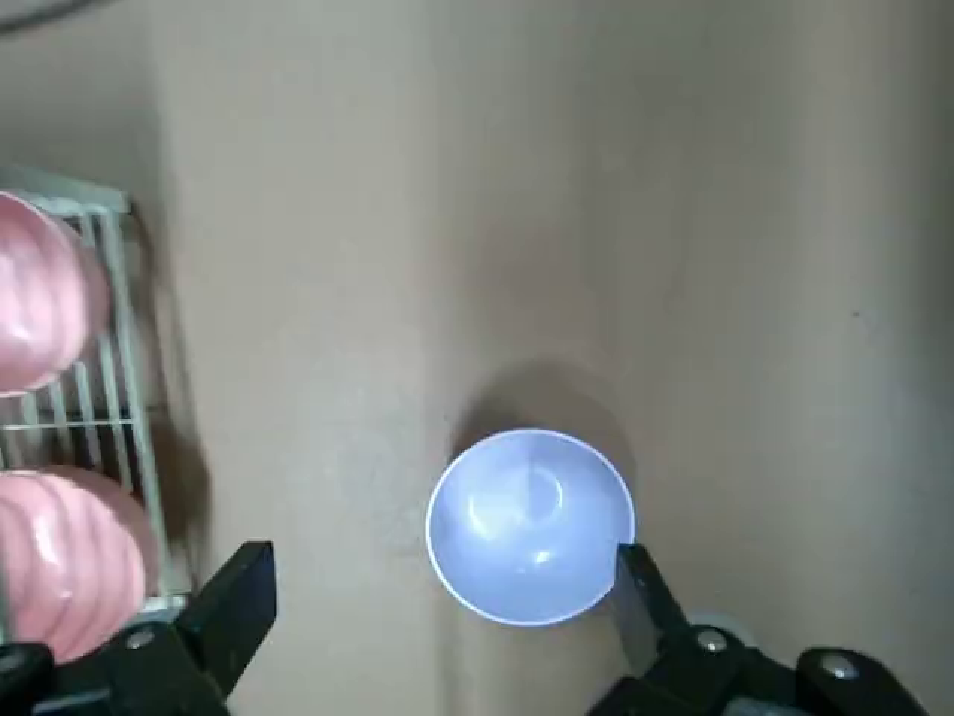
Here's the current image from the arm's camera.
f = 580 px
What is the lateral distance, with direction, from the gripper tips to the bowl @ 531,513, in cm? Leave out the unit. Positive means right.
4.1
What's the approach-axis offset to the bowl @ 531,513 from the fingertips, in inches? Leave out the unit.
9.9
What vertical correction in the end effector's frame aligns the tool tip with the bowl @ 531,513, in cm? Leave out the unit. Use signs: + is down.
8.7
